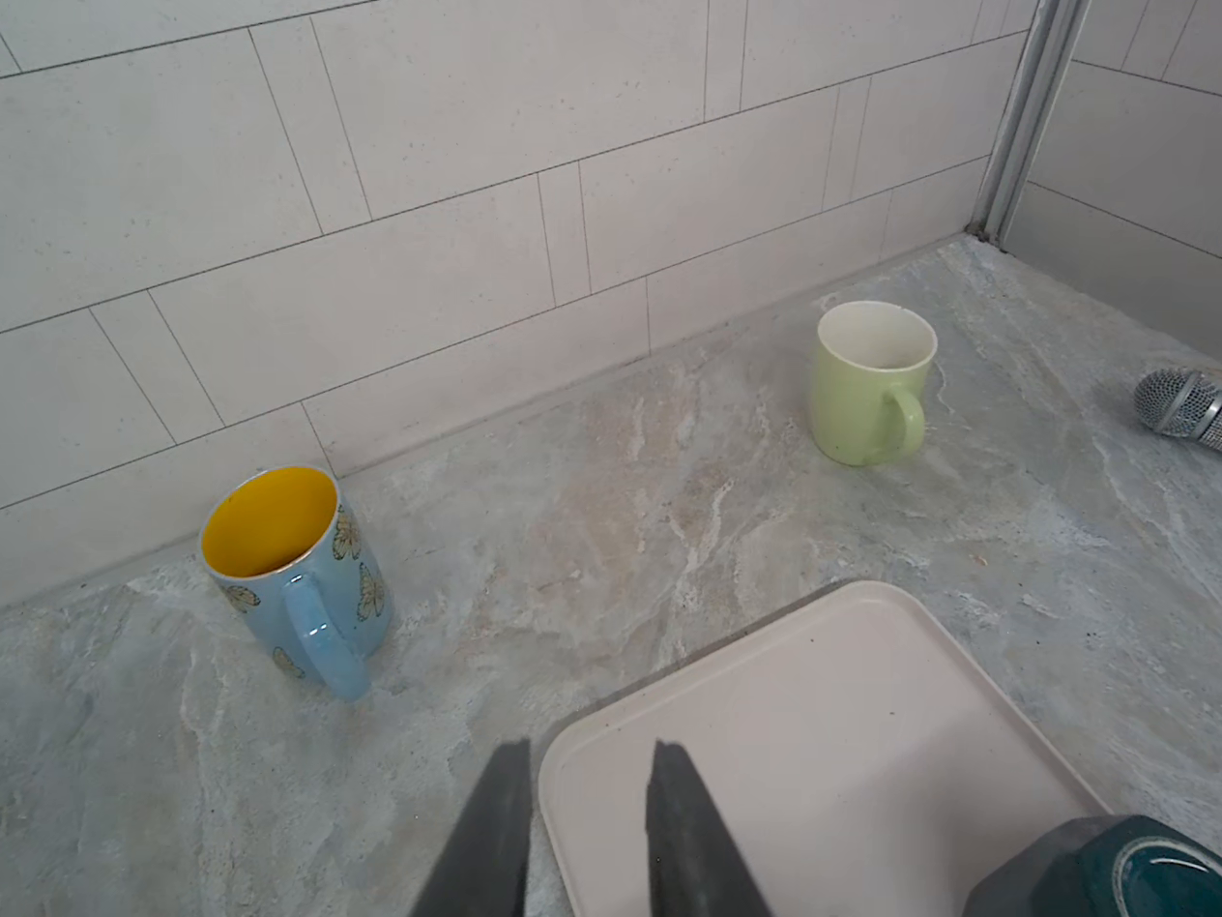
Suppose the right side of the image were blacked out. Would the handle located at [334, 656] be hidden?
no
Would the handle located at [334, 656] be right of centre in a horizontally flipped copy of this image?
yes
